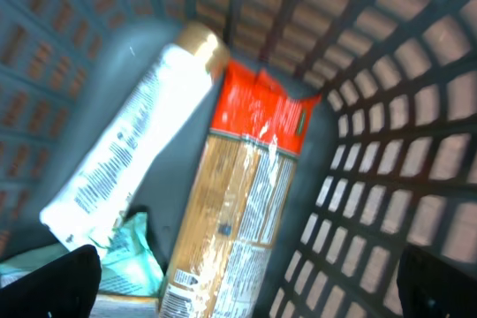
Measured along the approach axis, the fingertips are short of the basket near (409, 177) by 3 inches.
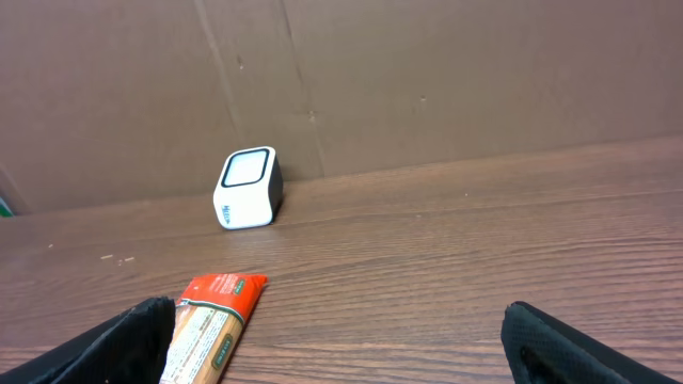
Measured along the approach axis, the fingertips are short of the small orange pack by 8 inches.
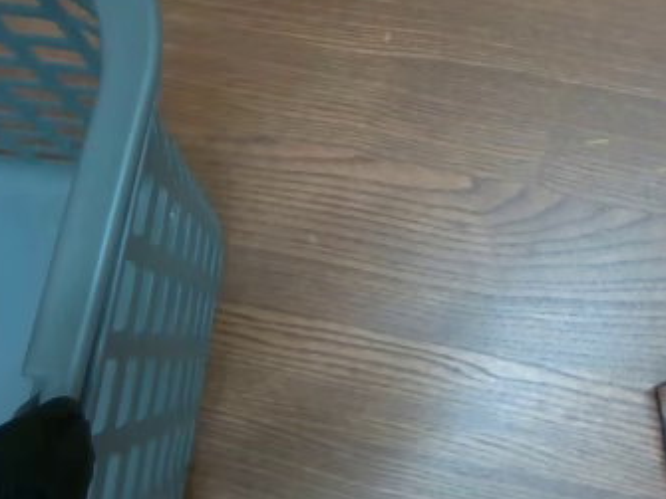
Measured along the approach axis, the fingertips are short of the grey plastic basket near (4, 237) by 12 inches.
